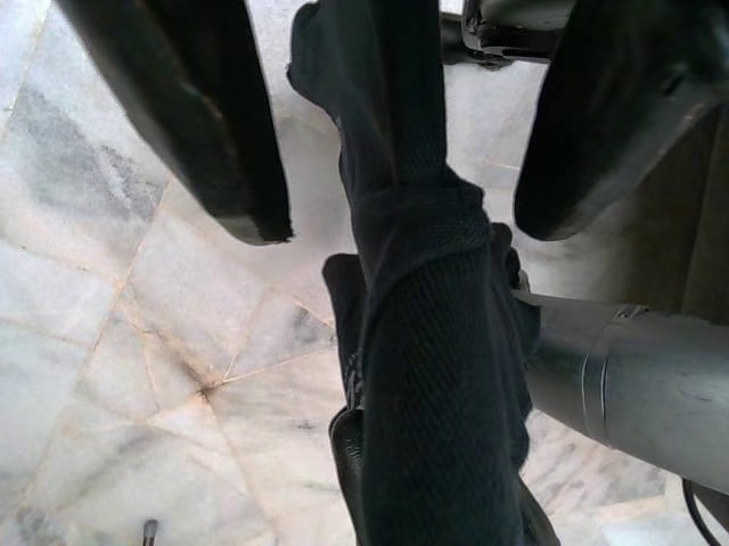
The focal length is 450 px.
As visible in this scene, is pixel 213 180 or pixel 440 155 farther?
pixel 440 155

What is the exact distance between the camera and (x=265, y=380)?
86.5 centimetres

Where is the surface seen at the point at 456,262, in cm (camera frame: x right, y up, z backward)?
(1.6, 0.3, -7.6)

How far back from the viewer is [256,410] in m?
0.885

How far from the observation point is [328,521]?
3.313ft

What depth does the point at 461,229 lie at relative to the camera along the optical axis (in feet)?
0.258

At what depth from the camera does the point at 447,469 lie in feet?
0.224

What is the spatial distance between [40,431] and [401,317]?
3.303 feet

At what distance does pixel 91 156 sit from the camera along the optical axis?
68.3 centimetres

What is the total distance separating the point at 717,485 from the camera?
21.1 centimetres

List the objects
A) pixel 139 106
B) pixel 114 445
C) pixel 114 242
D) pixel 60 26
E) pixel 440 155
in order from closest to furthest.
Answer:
pixel 139 106, pixel 440 155, pixel 60 26, pixel 114 242, pixel 114 445

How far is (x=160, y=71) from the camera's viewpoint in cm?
6.3

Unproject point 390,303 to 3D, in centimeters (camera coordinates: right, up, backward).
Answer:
(0.4, -0.4, -7.5)

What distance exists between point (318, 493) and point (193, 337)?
0.448m

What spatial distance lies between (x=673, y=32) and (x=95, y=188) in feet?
2.599

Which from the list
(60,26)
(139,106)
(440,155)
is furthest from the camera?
(60,26)

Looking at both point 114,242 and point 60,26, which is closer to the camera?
point 60,26

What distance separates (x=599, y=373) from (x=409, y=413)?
21.9 cm

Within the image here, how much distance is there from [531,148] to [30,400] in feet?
3.242

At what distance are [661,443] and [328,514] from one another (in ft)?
3.027

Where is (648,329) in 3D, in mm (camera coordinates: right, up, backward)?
(153, -26, -240)

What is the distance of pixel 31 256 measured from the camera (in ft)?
2.369

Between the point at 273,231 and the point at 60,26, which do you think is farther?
the point at 60,26
